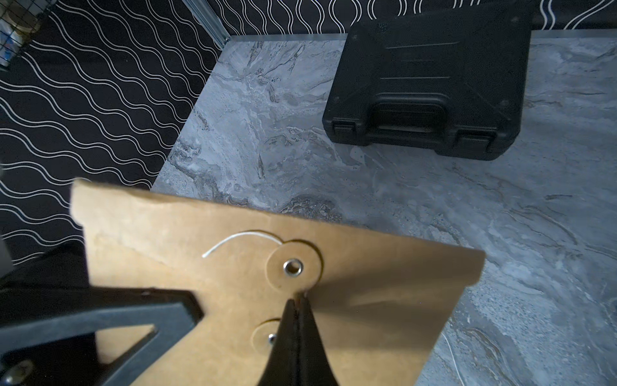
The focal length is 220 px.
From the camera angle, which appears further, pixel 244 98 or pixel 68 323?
pixel 244 98

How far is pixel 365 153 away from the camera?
14.16 inches

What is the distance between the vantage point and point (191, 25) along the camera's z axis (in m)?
0.600

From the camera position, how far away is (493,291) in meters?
0.248

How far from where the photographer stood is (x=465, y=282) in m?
0.100

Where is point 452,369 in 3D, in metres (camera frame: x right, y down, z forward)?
(0.173, 0.188, 0.242)

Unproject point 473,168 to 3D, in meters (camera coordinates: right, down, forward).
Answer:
(0.238, -0.026, 0.294)

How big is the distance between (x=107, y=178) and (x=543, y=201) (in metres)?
0.803

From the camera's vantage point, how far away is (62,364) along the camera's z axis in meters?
0.098

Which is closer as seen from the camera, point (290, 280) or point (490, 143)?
point (290, 280)

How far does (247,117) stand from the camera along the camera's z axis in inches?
19.45

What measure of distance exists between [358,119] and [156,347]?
0.305m

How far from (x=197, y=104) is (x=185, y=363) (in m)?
0.600

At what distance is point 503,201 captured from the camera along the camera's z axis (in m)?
0.270

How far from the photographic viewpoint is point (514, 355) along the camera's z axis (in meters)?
0.227

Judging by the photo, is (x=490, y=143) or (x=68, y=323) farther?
(x=490, y=143)

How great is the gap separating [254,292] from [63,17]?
2.059 feet

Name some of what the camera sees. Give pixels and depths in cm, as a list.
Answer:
- round paper button (295, 267): 9.5 cm
